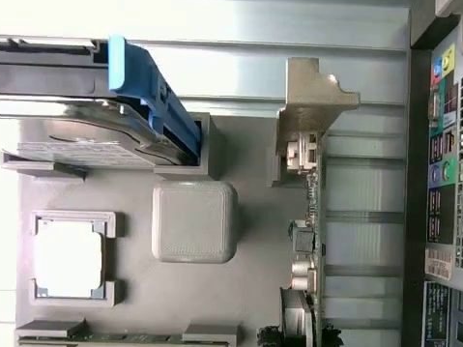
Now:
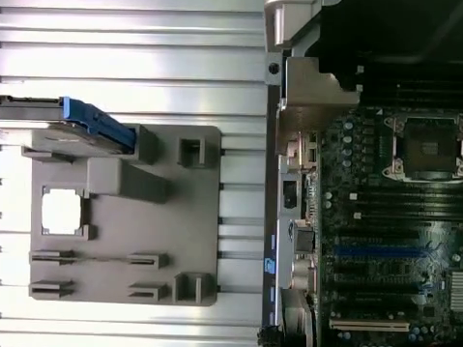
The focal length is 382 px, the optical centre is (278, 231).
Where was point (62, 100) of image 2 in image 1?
[102, 47]
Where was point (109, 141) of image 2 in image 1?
[170, 144]
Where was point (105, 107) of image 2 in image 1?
hidden
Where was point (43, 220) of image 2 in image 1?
[38, 275]
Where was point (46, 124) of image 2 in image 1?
[60, 106]
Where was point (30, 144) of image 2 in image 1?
[16, 148]
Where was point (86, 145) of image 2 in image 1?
[126, 151]
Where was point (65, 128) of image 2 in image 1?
[100, 115]
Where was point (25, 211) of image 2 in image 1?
[10, 259]
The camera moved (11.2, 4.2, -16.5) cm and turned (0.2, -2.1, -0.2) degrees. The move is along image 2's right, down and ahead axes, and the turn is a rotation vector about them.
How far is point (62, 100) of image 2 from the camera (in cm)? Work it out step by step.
In image 1: (102, 47)
Lens distortion: small
Corrected for the turn = (102, 47) rotated by (-0.2, 2.1, 0.2) degrees = (120, 51)
Shift in x = 120 − 62 = 58 px
Pixels from centre = 120 − 278 = -158 px
Depth = (focal length × move right − pixels from centre × move ahead) / shift = (382 × 11.2 − (-158) × (-16.5)) / 58 = (4278.4 − 2607) / 58 = 1671.4 / 58 = 28.8 cm
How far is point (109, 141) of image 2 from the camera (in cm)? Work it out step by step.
In image 1: (170, 144)
Lens distortion: small
Corrected for the turn = (170, 144) rotated by (-0.2, 2.1, 0.2) degrees = (185, 146)
Shift in x = 185 − 109 = 76 px
Pixels from centre = 185 − 278 = -93 px
Depth = (focal length × move right − pixels from centre × move ahead) / shift = (382 × 11.2 − (-93) × (-16.5)) / 76 = (4278.4 − 1534.5) / 76 = 2743.9 / 76 = 36.1 cm
